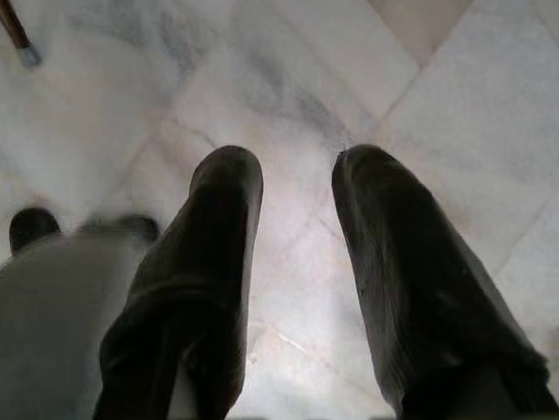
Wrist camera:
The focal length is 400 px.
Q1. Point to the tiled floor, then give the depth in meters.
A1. <299, 69>, 0.642 m

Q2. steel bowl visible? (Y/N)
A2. N

